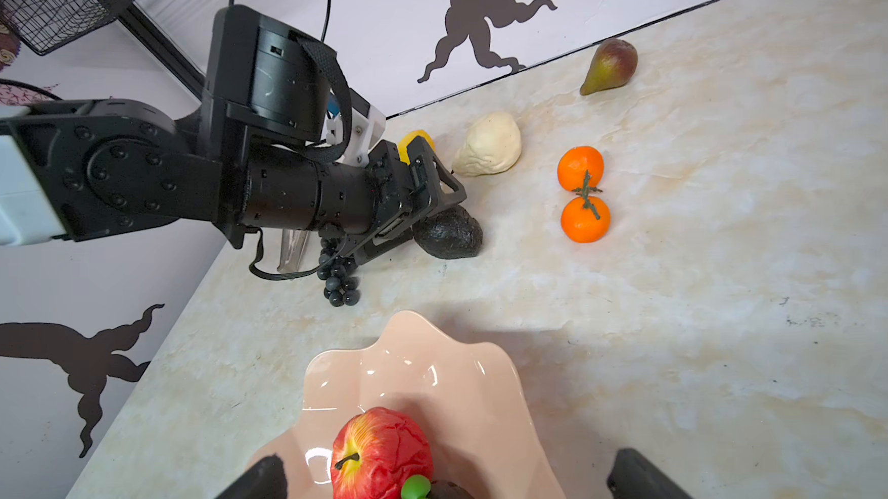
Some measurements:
[request] With a depth crop keeping only points closer than some threshold, which of the dark bumpy avocado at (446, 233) or the apple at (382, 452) could be kept while the other is removed?
[reply] the apple
[request] Should an alarm that triggers when the apple is left of the gripper in the camera view stay silent?
[reply] no
[request] Rejecting the object shown lower in the frame, which of the apple or the dark bumpy avocado would be chosen?
[reply] the dark bumpy avocado
